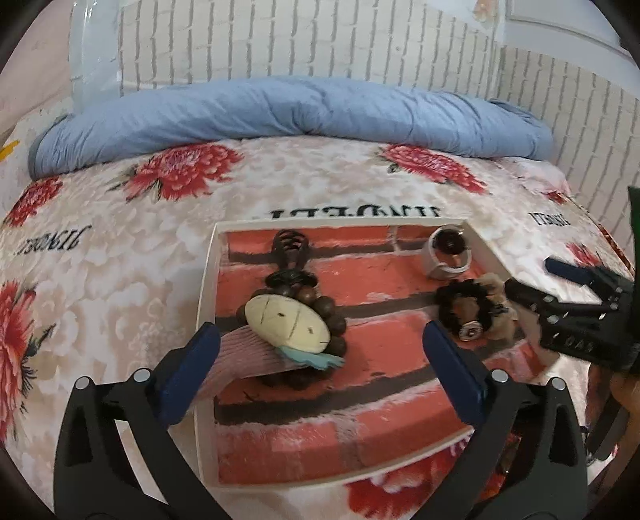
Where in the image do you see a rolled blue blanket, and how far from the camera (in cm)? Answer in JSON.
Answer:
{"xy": [279, 112], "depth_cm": 51.6}

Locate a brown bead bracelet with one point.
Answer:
(320, 303)

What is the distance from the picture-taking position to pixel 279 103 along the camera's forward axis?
1.658 ft

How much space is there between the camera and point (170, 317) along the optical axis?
0.189 m

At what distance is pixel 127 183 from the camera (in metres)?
0.367

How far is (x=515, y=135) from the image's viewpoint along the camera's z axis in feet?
1.937

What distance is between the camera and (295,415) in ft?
0.480

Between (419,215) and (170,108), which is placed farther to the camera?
(170,108)

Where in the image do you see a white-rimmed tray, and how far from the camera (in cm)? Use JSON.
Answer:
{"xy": [206, 280], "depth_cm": 19.1}

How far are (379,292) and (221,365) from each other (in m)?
0.163

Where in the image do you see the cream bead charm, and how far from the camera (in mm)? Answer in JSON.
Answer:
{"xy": [285, 324], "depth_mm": 148}

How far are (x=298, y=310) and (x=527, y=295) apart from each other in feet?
0.553

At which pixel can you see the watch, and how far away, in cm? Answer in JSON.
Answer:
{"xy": [445, 249], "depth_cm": 28.7}

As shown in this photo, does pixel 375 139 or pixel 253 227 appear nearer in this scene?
pixel 253 227

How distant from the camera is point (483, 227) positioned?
1.160 ft

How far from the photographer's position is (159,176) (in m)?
0.380

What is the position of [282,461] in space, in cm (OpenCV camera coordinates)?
(-2.5, 13.6, 11.9)

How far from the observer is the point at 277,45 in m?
0.678

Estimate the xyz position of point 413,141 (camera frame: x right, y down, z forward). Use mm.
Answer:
(262, -318, 610)

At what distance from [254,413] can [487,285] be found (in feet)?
0.826

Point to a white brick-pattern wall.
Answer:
(320, 40)

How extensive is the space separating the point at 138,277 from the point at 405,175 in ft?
1.553

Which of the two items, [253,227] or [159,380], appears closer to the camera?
[159,380]
